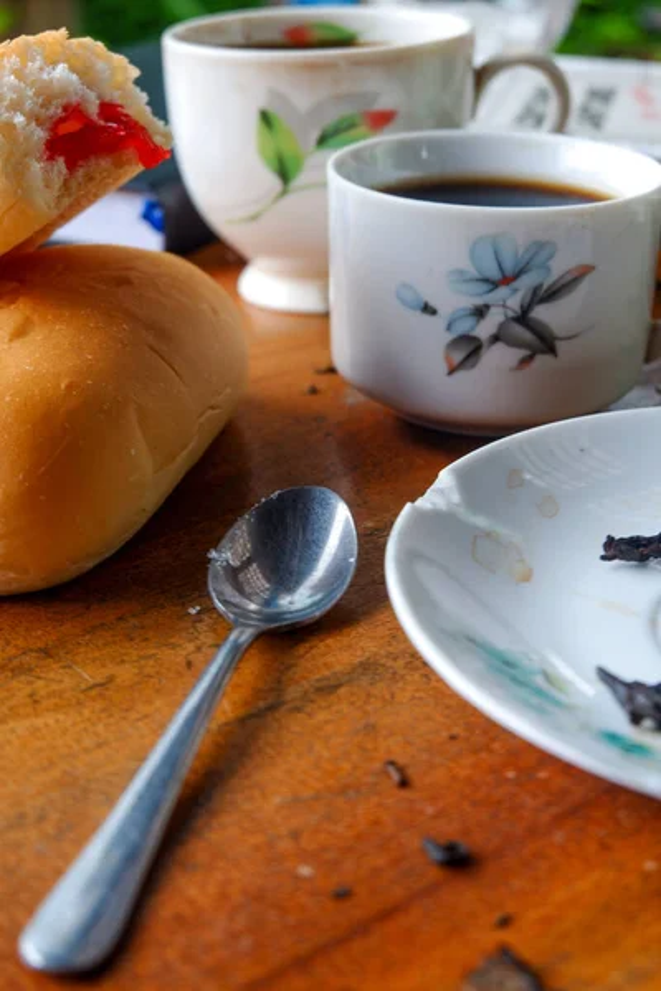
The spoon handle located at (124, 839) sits 0.314 metres from the camera.
